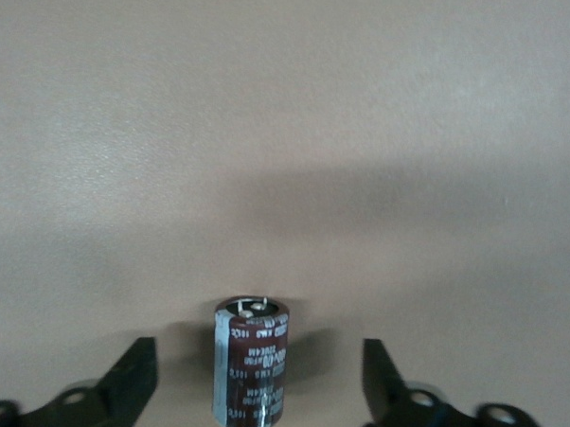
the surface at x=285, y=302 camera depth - 0.165 meters
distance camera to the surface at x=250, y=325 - 0.135 meters
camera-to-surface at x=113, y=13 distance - 0.149 meters
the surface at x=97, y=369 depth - 0.163 meters
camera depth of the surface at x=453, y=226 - 0.166 meters
